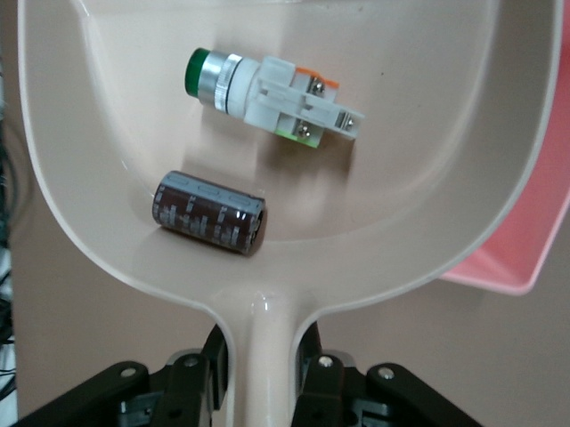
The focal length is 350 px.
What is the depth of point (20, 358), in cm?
50.2
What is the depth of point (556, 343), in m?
0.415
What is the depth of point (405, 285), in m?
0.158
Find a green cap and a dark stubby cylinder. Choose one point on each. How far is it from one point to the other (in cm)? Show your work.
Green cap: pixel (196, 72), depth: about 18.6 cm
Dark stubby cylinder: pixel (209, 212), depth: about 19.1 cm
Gap in the image plane: about 7.6 cm
Depth gap = 19.1 - 18.6 = 0.5 cm
Distance = sqrt(gap in the image plane^2 + depth gap^2) = sqrt(7.6^2 + 0.5^2) = 7.6 cm
